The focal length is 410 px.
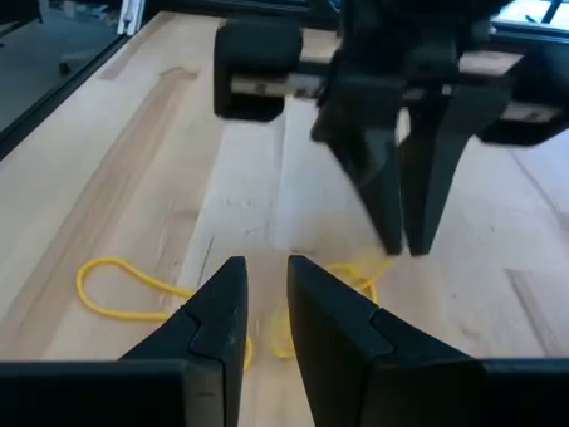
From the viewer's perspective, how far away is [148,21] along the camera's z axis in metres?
0.500

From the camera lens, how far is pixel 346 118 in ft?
0.629

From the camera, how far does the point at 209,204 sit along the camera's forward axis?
0.254m

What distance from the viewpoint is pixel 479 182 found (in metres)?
0.316

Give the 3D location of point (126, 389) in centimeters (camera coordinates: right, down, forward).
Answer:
(-1.3, 1.5, 3.4)

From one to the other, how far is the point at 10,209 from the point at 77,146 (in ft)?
0.242

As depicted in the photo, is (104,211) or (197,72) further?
(197,72)

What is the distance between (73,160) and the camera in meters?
0.267

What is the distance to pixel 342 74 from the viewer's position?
18.6 centimetres

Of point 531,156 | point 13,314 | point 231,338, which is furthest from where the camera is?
point 531,156

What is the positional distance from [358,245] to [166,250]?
11.0 cm

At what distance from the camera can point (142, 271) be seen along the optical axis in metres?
0.205

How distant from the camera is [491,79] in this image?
0.634ft

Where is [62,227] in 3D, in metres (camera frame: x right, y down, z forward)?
(-0.124, 0.008, 0.219)

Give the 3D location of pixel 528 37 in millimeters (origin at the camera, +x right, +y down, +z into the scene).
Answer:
(310, -226, 564)

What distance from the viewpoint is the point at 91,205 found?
23.6 centimetres

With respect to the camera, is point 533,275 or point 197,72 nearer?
point 533,275

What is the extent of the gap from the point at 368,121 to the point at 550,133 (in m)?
0.097

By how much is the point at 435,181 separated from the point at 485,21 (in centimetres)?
6.9

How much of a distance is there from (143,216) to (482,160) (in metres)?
0.265

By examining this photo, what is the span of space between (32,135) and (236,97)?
7.15 inches

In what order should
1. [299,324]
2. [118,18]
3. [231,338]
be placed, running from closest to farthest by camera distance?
[231,338]
[299,324]
[118,18]

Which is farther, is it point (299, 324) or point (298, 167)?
point (298, 167)
